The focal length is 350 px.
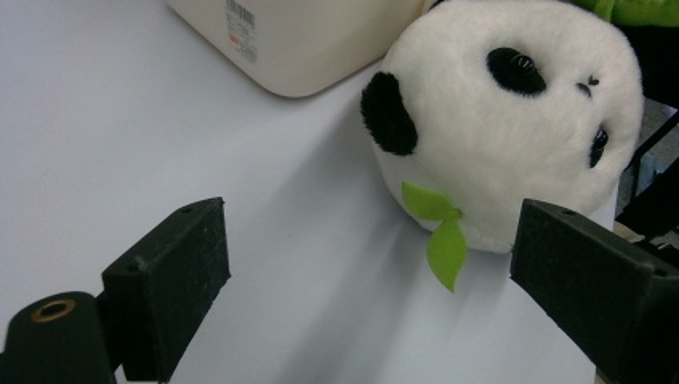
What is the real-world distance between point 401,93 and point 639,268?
0.376ft

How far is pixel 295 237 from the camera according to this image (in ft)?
0.64

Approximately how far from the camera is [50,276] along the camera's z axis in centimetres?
16.2

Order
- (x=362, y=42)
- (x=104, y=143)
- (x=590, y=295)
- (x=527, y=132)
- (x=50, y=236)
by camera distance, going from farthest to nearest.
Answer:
1. (x=362, y=42)
2. (x=104, y=143)
3. (x=50, y=236)
4. (x=527, y=132)
5. (x=590, y=295)

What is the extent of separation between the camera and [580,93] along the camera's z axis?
0.446ft

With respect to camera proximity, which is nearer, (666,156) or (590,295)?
(590,295)

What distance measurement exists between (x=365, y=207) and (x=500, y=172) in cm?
8.8

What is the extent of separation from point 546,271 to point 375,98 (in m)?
0.10

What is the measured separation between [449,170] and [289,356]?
0.11 m

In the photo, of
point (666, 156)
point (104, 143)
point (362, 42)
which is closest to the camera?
point (104, 143)

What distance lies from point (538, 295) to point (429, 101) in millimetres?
89

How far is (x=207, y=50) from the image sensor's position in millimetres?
254

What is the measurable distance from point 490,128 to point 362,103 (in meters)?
0.06

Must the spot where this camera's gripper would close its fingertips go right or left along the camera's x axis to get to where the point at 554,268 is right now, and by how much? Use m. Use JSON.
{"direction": "right", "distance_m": 0.042}

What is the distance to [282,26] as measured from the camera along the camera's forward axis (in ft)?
0.62

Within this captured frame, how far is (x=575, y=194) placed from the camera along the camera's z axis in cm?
14.8

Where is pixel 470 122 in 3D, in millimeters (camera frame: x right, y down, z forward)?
(54, -28, 141)

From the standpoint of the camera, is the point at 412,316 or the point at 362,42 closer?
the point at 412,316

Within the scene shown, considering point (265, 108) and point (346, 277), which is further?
point (265, 108)

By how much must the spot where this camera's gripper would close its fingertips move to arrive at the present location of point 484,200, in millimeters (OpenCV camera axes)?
(53, -3, 37)

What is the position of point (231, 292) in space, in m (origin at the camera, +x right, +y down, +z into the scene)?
(-0.053, 0.050, 0.173)

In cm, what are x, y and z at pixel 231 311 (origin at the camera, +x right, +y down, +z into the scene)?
(-5.2, 5.9, 16.9)

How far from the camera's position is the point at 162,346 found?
66mm

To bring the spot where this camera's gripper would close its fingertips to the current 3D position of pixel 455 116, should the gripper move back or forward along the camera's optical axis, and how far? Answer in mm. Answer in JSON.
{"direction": "forward", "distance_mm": 31}

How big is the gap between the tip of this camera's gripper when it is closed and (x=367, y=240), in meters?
0.09

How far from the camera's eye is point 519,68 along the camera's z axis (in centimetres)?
14.3

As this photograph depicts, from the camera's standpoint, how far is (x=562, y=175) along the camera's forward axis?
141 millimetres
